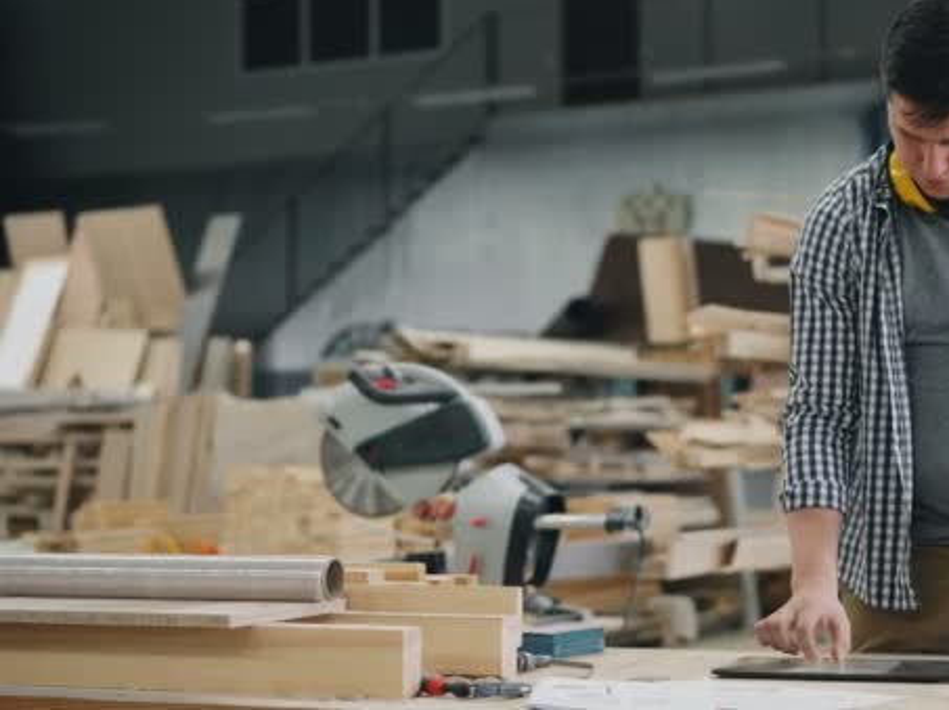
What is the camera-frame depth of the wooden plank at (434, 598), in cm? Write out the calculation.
Edge pixels: (345, 596), (522, 600)
True size parallel to the image plane ≈ 24.1 cm
Size in pixels = √((522 − 345)² + (600 − 596)²) = 177 px
Focal length ≈ 1760 px
Distance from the camera = focal length × true size / size in pixels = 1760 × 24.1 / 177 = 239.6 cm
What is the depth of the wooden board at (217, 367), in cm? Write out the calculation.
Edge pixels: (223, 336), (210, 392)
True size parallel to the image plane ≈ 38.0 cm
Size in pixels = √((223 − 210)² + (392 − 336)²) = 57 px
Distance from the camera = focal length × true size / size in pixels = 1760 × 38.0 / 57 = 1173.3 cm
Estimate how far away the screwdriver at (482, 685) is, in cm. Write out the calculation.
Edge pixels: (420, 685), (530, 691)
True size parallel to the image plane ≈ 13.8 cm
Size in pixels = √((530 − 420)² + (691 − 685)²) = 110 px
Distance from the camera = focal length × true size / size in pixels = 1760 × 13.8 / 110 = 220.8 cm
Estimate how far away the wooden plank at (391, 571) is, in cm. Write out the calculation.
Edge pixels: (345, 571), (426, 571)
True size parallel to the image plane ≈ 11.9 cm
Size in pixels = 426 − 345 = 81 px
Distance from the camera = focal length × true size / size in pixels = 1760 × 11.9 / 81 = 258.6 cm
